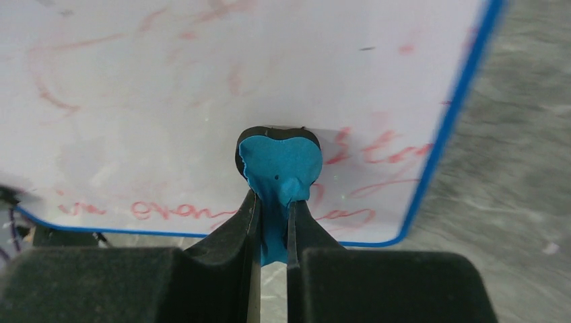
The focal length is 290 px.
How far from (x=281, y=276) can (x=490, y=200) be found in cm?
17.7

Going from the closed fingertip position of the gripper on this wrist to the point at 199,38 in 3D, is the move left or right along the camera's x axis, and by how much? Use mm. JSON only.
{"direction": "left", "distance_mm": 28}

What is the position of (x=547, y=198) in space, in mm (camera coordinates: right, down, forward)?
(156, 24, 175)

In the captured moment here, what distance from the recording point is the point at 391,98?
116 millimetres

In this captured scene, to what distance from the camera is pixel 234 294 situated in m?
0.063

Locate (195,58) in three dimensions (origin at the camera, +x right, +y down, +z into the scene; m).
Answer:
(-0.037, -0.040, 0.114)

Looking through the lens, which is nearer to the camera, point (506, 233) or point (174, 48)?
point (174, 48)

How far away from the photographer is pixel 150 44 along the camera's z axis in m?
0.112

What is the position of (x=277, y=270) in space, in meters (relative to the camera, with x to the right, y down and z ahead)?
(-0.012, 0.101, 0.268)

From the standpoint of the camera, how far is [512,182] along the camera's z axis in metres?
0.184

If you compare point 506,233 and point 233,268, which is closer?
point 233,268

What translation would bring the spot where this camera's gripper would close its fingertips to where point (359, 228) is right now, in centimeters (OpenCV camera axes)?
(4.9, 2.5, 3.7)

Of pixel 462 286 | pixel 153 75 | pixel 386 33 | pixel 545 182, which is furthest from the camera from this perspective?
pixel 545 182

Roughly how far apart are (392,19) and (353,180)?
0.081 metres

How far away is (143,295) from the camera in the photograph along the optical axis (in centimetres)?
3.2

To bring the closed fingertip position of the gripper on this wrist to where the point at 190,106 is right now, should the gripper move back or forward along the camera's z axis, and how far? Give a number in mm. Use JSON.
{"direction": "back", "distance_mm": 19}

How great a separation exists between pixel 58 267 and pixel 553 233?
23.5 centimetres

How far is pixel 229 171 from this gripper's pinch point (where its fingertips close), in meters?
0.032

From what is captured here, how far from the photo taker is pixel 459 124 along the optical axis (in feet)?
0.644

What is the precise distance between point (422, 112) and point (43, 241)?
1.692ft

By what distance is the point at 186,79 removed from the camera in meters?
0.121

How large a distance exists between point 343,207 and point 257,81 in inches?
3.61

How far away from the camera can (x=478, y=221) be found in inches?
7.59

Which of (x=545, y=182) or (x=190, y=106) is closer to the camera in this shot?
(x=190, y=106)

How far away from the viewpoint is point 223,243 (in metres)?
0.081

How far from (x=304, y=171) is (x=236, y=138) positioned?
0.132ft

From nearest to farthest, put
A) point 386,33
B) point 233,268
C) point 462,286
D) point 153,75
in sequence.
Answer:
point 462,286 < point 233,268 < point 386,33 < point 153,75
